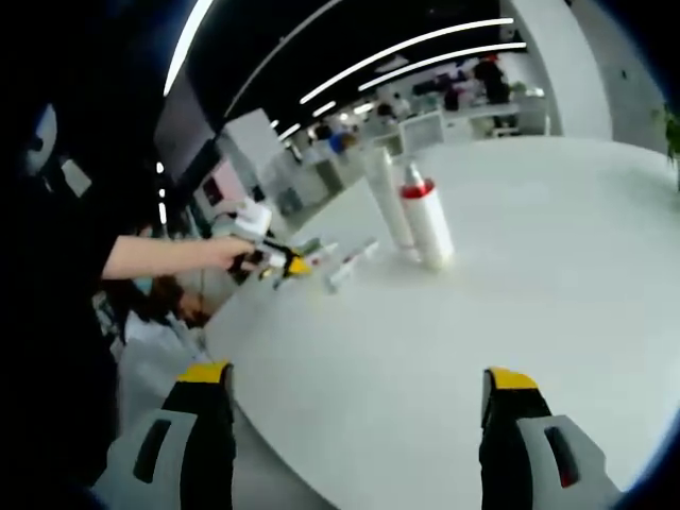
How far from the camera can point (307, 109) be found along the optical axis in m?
4.499

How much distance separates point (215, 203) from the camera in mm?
854

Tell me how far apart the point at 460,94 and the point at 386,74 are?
1.811 metres

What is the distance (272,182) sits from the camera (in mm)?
4123

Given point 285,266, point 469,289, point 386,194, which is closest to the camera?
point 469,289

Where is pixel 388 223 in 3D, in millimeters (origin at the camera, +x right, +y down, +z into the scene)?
(52, -63, 336)

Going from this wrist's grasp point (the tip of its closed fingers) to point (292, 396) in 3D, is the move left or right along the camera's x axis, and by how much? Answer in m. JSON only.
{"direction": "left", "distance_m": 0.092}

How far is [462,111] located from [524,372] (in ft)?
10.885

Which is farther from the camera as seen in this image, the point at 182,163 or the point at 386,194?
the point at 182,163

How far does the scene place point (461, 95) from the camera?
306.3 centimetres

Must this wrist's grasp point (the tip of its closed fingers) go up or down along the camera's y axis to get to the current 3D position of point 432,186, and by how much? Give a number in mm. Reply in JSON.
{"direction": "up", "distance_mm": 155}

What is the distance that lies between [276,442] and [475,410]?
0.226 metres

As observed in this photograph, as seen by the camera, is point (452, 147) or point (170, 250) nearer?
point (170, 250)

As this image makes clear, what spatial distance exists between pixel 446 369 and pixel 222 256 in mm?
407

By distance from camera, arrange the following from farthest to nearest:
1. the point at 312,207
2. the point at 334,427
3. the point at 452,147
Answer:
the point at 312,207
the point at 452,147
the point at 334,427

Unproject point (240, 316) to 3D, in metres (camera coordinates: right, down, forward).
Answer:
(-0.273, 0.122, 0.485)

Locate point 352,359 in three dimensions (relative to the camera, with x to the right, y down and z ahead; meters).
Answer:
(-0.003, 0.118, 0.265)

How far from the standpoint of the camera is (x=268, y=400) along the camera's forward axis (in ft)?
0.851

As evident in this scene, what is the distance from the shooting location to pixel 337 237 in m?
0.575

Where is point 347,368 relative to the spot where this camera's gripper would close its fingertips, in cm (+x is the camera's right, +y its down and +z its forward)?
(-1.9, 7.1, 13.0)

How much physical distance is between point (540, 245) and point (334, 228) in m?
0.514

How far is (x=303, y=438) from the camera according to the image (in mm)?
196

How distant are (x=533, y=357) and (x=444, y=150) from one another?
0.943 m

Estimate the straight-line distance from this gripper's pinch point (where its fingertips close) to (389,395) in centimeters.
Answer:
11.5

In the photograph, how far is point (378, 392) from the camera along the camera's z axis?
21.4 centimetres

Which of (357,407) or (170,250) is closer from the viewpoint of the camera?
(357,407)

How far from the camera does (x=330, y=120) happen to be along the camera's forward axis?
15.297 feet
